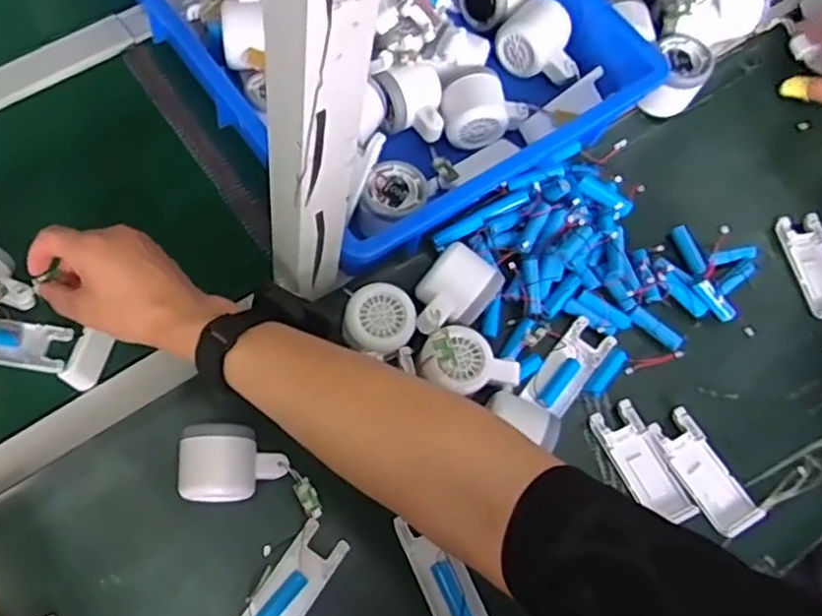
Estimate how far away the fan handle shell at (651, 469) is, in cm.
54.7
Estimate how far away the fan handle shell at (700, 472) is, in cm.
54.6
